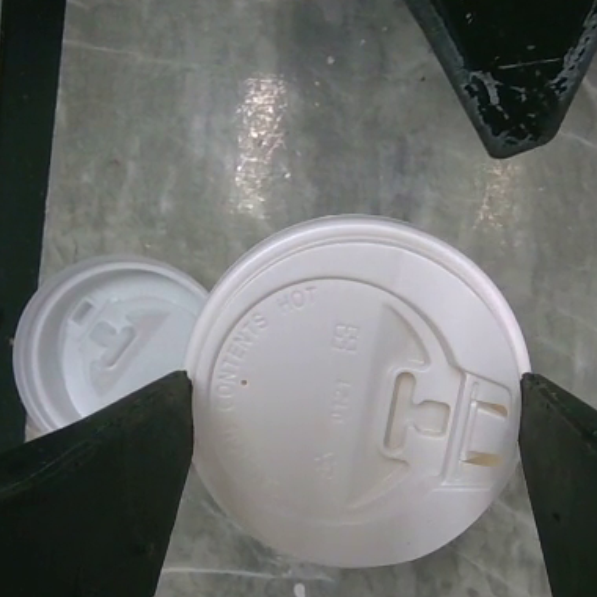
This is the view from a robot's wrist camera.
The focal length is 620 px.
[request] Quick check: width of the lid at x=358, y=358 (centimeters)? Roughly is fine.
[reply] roughly 8 centimeters
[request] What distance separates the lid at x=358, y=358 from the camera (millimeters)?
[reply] roughly 144 millimeters
